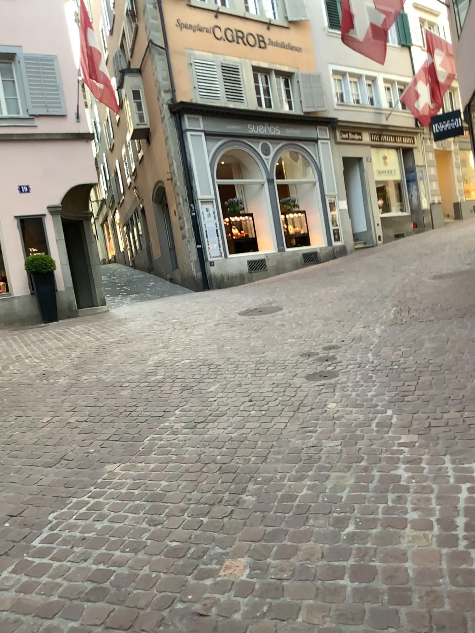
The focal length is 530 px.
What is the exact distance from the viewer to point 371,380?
13.5 feet

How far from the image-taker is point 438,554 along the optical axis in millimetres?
1935

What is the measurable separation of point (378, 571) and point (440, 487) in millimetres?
649

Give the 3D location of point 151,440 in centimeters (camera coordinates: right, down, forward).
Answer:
(-59, 90, 361)

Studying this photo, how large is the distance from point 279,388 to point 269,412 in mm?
553

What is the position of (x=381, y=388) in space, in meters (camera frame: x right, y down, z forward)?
(1.07, 0.58, 3.90)

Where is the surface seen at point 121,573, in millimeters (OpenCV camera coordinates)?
(-481, 1105, 2199)

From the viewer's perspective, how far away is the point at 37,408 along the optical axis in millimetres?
4688

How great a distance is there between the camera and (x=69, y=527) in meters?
2.64

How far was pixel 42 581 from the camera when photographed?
87.9 inches

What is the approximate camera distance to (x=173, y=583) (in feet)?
6.82

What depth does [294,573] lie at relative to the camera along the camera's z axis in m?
1.99

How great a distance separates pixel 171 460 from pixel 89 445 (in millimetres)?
754

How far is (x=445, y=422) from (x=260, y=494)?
1216 millimetres

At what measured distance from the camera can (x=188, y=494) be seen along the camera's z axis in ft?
9.10

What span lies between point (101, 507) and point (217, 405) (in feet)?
4.95

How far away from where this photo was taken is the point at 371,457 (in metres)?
2.81
